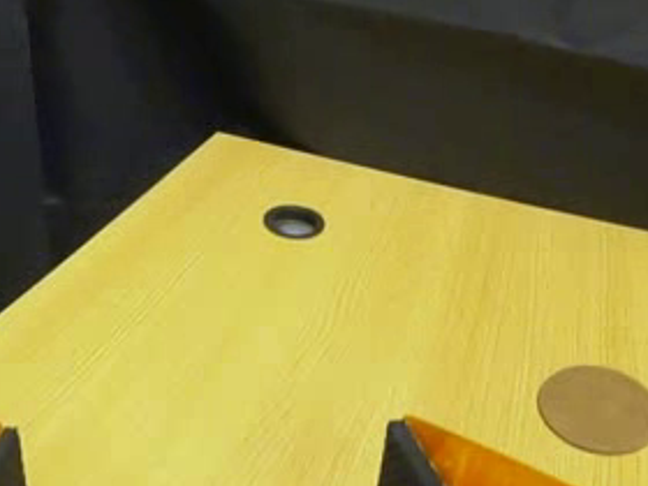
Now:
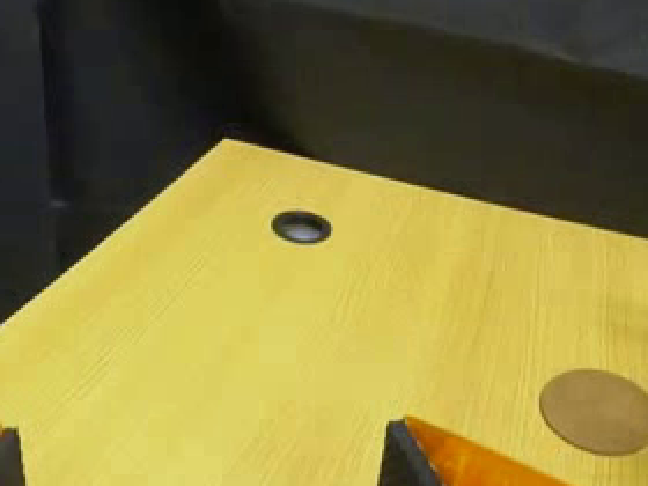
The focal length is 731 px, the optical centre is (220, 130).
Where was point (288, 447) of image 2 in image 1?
[280, 447]
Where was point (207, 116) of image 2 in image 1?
[199, 110]
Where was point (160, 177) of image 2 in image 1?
[152, 172]
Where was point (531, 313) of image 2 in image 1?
[529, 309]
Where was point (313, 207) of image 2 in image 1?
[306, 201]
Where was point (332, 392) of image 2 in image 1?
[326, 390]
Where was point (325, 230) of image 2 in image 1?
[318, 225]
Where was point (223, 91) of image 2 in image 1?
[214, 84]
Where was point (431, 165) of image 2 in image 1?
[426, 157]
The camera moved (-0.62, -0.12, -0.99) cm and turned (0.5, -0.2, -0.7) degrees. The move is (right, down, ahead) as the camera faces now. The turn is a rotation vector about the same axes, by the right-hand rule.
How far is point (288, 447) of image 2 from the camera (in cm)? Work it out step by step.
Match in image 1: (280, 447)
Lens distortion: too large to triangulate
Estimated depth: about 36.6 cm
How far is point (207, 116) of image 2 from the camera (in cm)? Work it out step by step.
Match in image 1: (199, 110)
Lens distortion: small
Corrected for the turn = (199, 110) rotated by (-0.5, 0.2, 0.7) degrees = (202, 116)
Shift in x = 202 - 207 = -5 px, too small to triangulate
Estimated depth: about 82.1 cm
